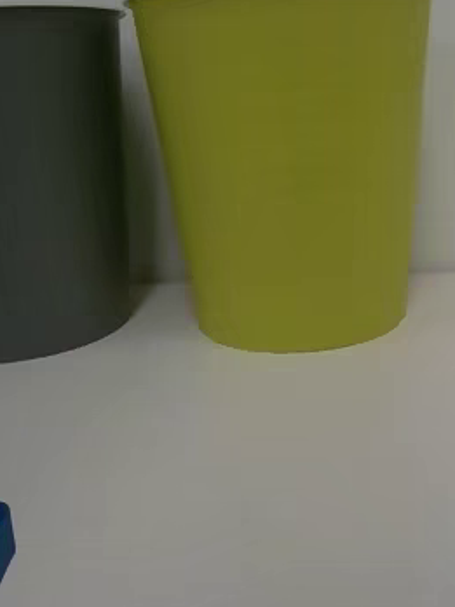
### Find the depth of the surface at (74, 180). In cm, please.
46.8 centimetres

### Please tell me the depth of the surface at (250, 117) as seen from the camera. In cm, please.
40.2 centimetres

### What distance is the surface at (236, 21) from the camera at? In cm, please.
37.9 centimetres

